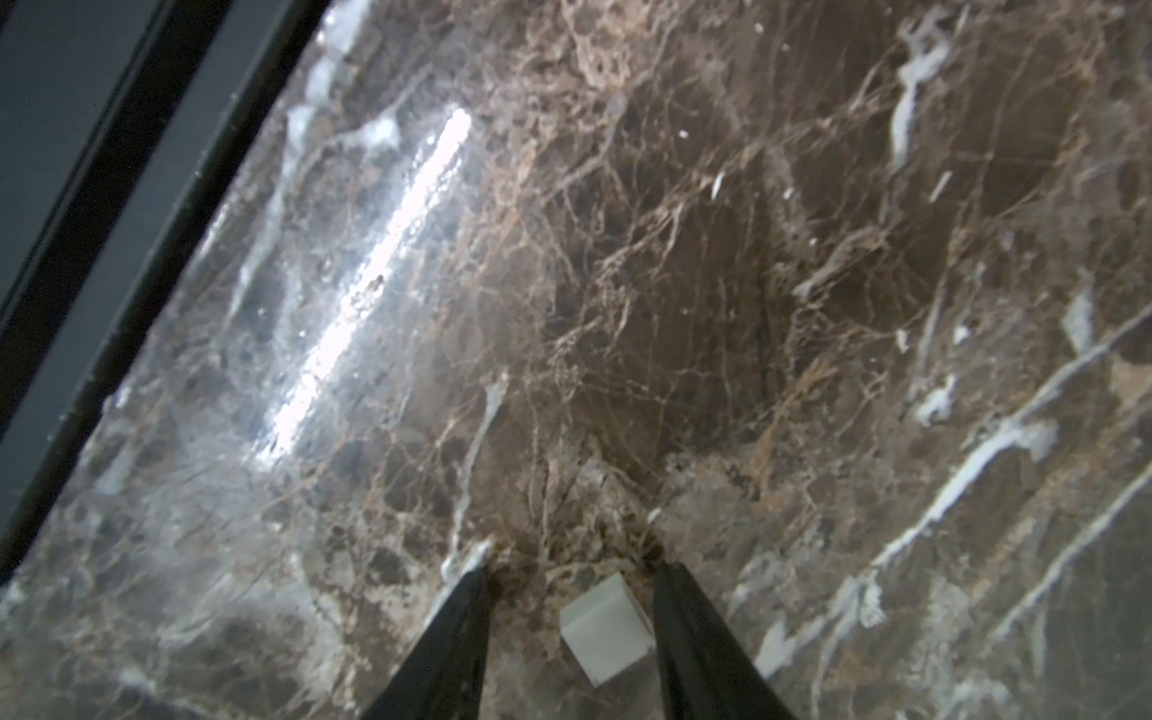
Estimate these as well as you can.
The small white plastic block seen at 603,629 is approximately 2.0 centimeters in width.
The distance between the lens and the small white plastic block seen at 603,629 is 9.7 centimeters.
